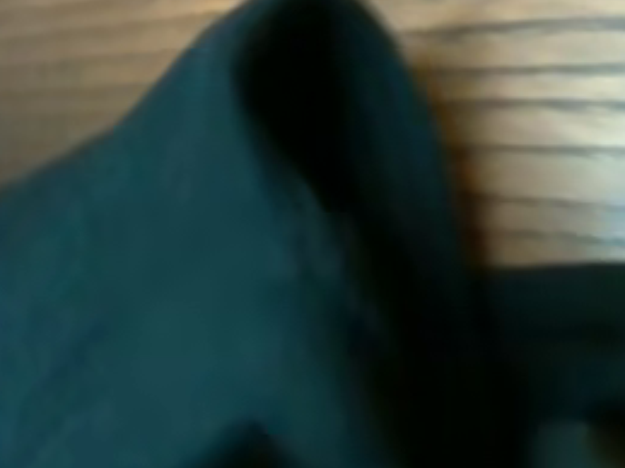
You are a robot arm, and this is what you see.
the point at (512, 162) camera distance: 13.6 cm
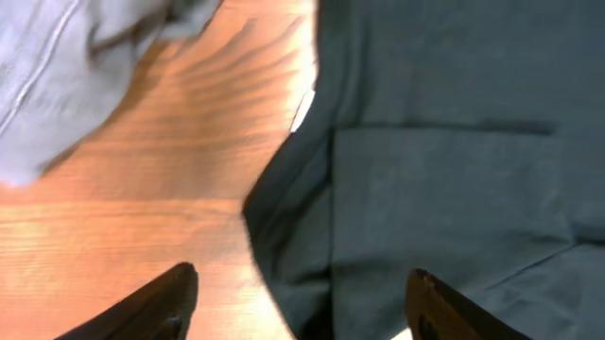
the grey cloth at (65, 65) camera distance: 12.7 cm
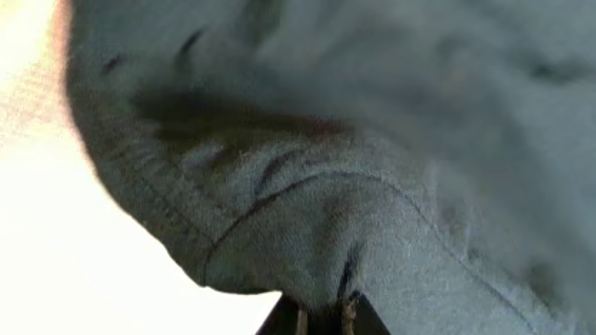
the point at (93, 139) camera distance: 22.4 cm
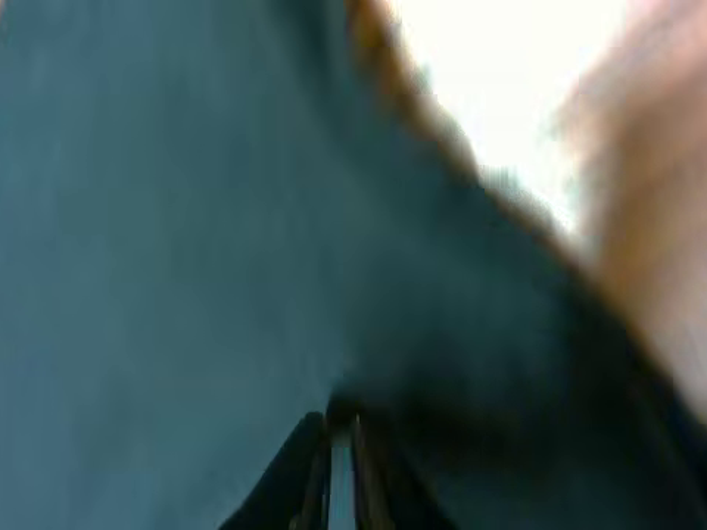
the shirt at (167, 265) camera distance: 12.2 cm
